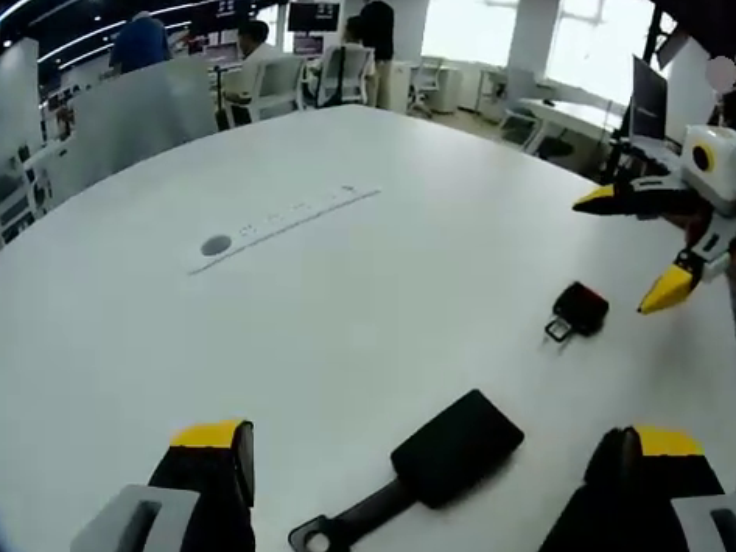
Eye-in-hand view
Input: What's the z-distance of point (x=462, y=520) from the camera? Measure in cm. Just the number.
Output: 16
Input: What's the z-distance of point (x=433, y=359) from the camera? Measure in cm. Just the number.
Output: 25
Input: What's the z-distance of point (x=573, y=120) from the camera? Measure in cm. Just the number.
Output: 148
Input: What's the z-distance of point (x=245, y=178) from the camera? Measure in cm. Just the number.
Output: 52
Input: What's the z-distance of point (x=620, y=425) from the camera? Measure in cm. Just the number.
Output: 19
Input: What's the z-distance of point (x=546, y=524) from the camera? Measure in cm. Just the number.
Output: 14
